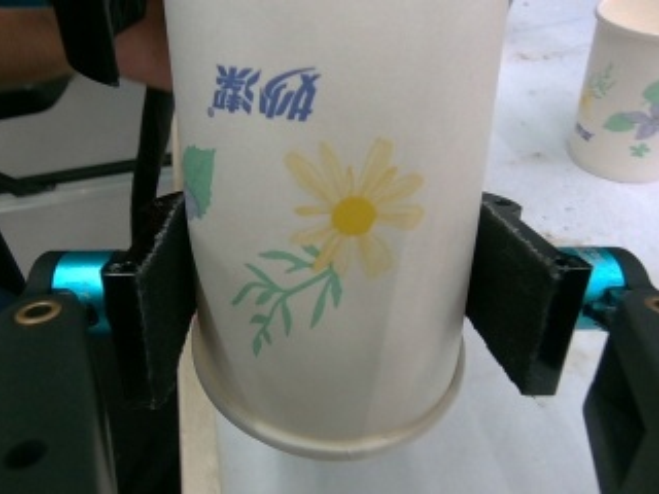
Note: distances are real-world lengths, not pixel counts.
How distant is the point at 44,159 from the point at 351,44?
5.685ft

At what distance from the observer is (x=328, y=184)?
0.240 feet

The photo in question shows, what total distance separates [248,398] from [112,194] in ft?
4.86

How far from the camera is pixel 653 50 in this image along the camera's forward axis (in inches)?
8.31

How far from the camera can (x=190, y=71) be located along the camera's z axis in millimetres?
72

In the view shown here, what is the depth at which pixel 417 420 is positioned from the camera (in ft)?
0.32

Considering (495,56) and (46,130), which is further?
(46,130)

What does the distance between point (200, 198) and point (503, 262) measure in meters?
0.06

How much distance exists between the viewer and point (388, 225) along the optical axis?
77 millimetres

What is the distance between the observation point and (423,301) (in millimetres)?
86

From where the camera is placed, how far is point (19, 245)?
4.075 ft

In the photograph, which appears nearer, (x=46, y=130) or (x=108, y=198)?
(x=108, y=198)

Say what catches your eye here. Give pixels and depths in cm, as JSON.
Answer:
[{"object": "paper cup", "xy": [338, 155], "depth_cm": 7.1}]

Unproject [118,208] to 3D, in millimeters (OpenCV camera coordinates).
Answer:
(-655, -118, 1337)

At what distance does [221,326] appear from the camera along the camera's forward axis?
3.50 inches

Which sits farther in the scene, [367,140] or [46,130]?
[46,130]

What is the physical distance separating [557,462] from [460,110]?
0.14m

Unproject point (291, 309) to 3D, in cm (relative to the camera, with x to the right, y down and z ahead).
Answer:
(-0.7, 1.1, 8.1)
